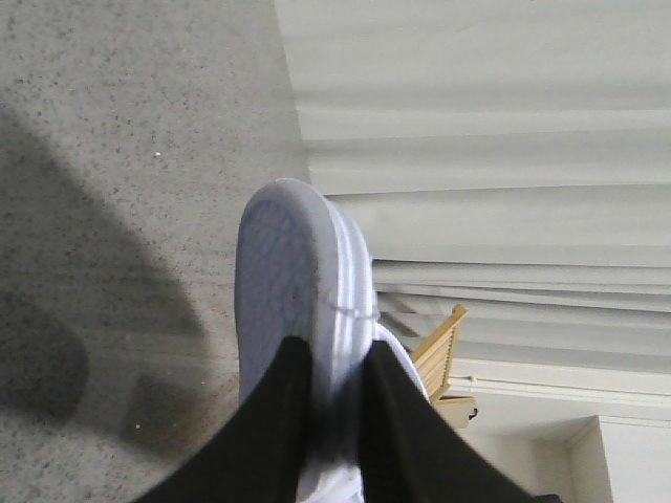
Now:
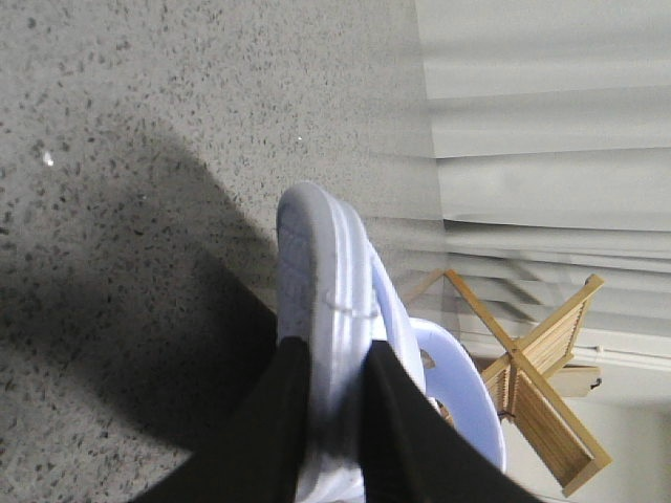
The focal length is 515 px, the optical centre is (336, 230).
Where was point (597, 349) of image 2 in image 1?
[470, 379]
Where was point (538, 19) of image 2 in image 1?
[392, 73]
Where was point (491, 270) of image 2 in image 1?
hidden
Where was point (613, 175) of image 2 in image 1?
[466, 212]
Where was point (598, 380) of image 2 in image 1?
[475, 410]
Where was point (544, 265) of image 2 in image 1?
[419, 298]
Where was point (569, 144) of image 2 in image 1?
[428, 184]
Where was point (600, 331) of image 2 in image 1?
[471, 361]
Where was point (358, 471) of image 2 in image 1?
moved
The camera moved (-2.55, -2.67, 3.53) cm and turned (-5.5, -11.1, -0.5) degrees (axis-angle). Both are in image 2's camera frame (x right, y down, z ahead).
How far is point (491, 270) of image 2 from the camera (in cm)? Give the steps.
In image 1: hidden, so can't triangulate
Depth by eye ~ 109.6 cm
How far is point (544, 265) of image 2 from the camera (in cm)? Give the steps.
In image 1: (419, 298)
Lens distortion: small
Corrected for the turn = (419, 298) rotated by (5.5, 11.1, 0.5) degrees = (525, 251)
Disparity in x = 525 - 544 = -19 px
Pixels from centre = 525 - 336 = 189 px
Depth = (focal length * move right - pixels from centre * move ahead) / disparity = (515 * (-2.55) - 189 * 3.53) / (-19) = (-1313.25 - 667.17) / (-19) = -1980.42 / (-19) = 104.2 cm
